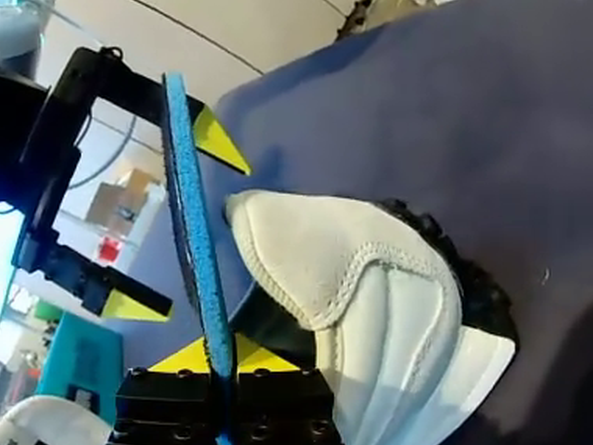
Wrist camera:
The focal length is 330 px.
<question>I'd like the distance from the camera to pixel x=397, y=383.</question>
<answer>Approximately 94 mm</answer>
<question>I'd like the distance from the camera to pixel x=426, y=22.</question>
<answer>Approximately 261 mm</answer>
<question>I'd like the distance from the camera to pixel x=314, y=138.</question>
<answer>Approximately 346 mm</answer>
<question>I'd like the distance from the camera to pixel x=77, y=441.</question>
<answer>Approximately 100 mm</answer>
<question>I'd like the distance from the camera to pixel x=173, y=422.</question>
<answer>Approximately 60 mm</answer>
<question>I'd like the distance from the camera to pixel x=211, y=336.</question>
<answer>Approximately 82 mm</answer>
